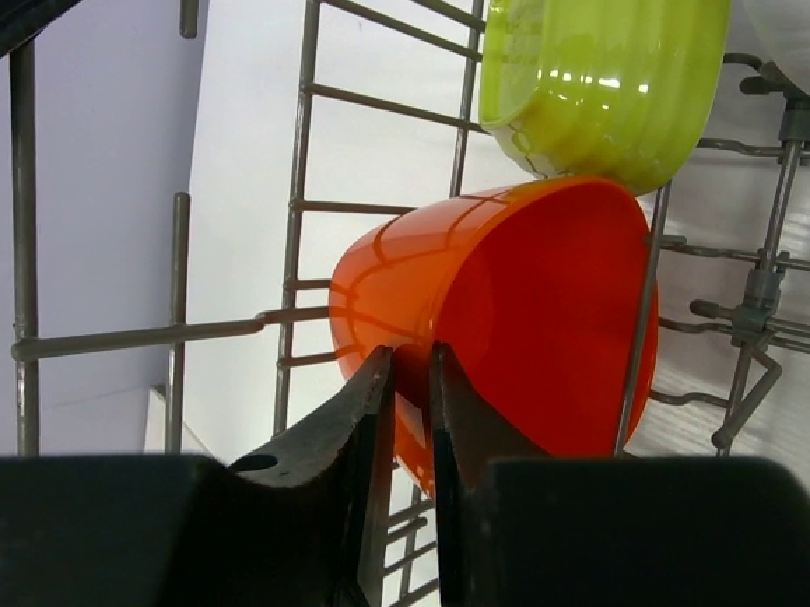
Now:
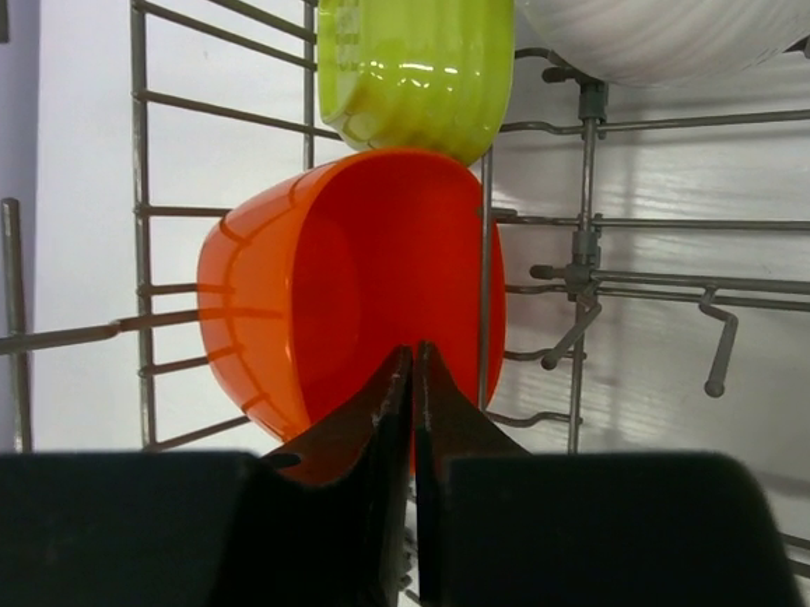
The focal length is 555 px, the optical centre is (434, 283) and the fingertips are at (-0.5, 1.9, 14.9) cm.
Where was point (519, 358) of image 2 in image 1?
[666, 401]
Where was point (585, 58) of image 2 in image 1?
out of view
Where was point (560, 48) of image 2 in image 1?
[787, 64]
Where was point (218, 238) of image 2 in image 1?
[361, 253]
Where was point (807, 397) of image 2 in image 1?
out of view
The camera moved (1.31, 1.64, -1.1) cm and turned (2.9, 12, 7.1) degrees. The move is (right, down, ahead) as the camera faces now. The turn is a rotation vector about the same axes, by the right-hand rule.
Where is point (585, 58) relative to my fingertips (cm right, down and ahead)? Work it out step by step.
In image 1: out of view, so can't triangulate
Estimated depth ≈ 15.8 cm
Right of the camera = (x − centre x) × depth / focal length = (585 − 434) × 15.8 / 555 = 4.3 cm
Down from the camera = (y − centre y) × depth / focal length = (58 − 283) × 15.8 / 555 = -6.4 cm
From the fingertips = (right, down, depth) − fingertips = (4.3, -6.4, 15.8) − (-0.5, 1.9, 14.9) = (4.8, -8.3, 0.9) cm
Between the fingers? no
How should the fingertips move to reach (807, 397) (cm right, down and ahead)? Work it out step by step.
In image 1: out of view, so can't triangulate
Estimated depth ≈ 22.1 cm
Right of the camera ≈ 15.1 cm
Down from the camera ≈ 4.6 cm
From the fingertips = (right, down, depth) − fingertips = (15.1, 4.6, 22.1) − (-0.5, 1.9, 14.9) = (15.6, 2.7, 7.2) cm
Between the fingers? no
